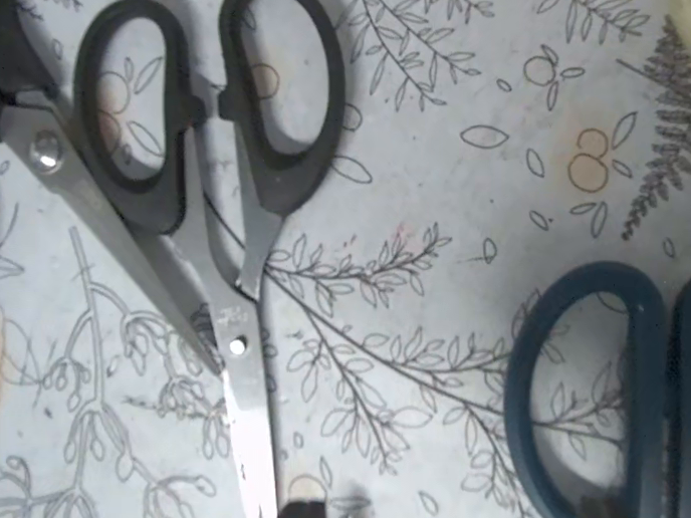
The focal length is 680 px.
<question>What distance is the dark blue scissors at <663, 374> from the camera at (centimeters)?</question>
<answer>It's about 14.1 cm away.</answer>
<question>how far the spot at pixel <509, 250> from the dark blue scissors at <663, 374>
Use centimeters.</question>
<answer>Just about 4.1 cm.</answer>
<question>From the camera, how far is the spot at pixel <387, 427> (centimeters)?</question>
<answer>16.1 cm from the camera.</answer>
<question>Checking: how far is the spot at pixel <183, 289> from my camera right now (centimeters)?</question>
<answer>Close to 16.8 cm.</answer>
<question>What is the Euclidean distance between the spot at pixel <539, 177> and the spot at pixel <262, 25> (centimeters)?</question>
<answer>I get 7.4 cm.</answer>
